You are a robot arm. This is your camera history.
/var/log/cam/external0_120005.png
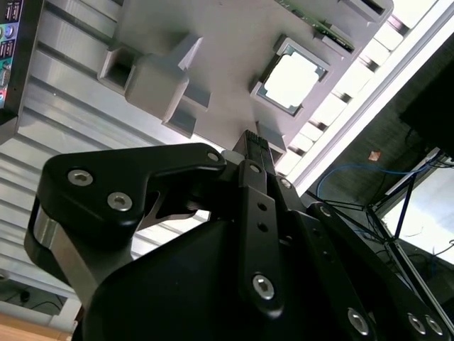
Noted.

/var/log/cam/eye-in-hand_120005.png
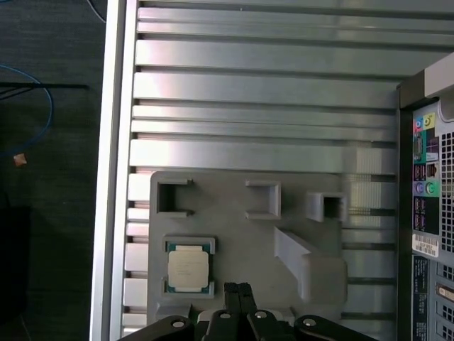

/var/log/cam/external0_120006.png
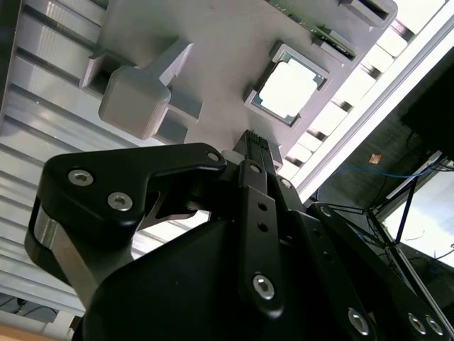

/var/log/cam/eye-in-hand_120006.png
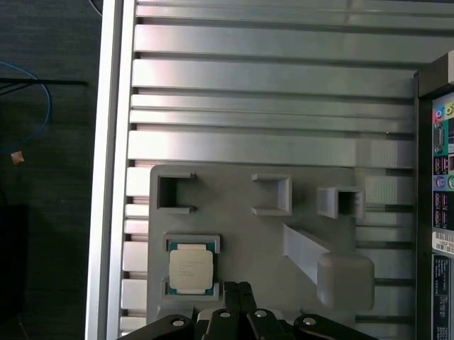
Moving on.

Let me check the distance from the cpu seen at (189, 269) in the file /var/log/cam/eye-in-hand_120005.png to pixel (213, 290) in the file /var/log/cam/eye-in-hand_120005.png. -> 4 cm
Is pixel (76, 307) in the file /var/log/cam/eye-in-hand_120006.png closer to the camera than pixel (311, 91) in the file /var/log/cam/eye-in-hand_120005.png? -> no
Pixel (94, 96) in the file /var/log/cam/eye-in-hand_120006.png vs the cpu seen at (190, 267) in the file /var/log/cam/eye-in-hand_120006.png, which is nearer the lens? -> the cpu seen at (190, 267) in the file /var/log/cam/eye-in-hand_120006.png
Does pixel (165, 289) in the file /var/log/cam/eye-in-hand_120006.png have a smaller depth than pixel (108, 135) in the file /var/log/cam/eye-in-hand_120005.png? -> yes
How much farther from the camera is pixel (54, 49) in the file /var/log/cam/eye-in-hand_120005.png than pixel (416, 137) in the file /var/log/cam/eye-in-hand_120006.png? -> 89 cm
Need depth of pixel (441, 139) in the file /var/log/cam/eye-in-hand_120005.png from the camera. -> 27 cm
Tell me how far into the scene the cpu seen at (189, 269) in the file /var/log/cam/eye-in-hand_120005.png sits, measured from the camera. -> 30 cm
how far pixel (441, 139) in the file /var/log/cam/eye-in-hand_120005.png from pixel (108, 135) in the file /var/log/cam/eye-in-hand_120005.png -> 35 cm
